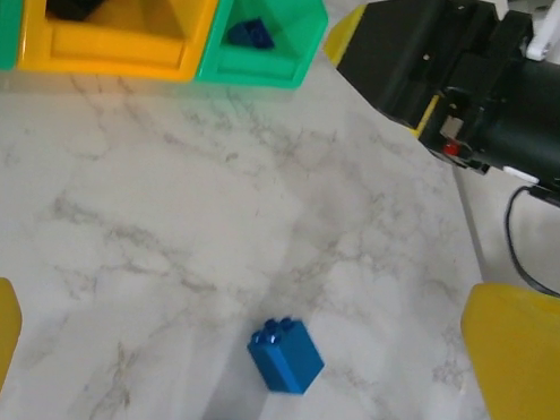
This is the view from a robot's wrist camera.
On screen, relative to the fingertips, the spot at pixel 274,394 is lower.
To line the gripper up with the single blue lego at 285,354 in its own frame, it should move 3 cm right and 18 cm down.
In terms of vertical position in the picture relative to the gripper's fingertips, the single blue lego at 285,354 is further down.
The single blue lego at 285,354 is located 22 cm from the end effector's fingertips.
